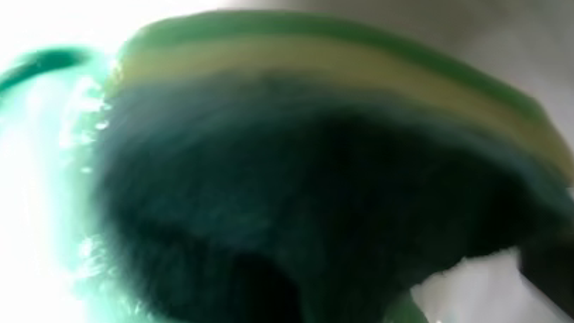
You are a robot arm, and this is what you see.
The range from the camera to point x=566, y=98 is 116 millimetres.
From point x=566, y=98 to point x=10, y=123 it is 130 millimetres.
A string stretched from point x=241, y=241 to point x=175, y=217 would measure 15 millimetres.
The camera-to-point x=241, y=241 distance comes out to 93 millimetres.
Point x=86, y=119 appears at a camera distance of 94 millimetres.
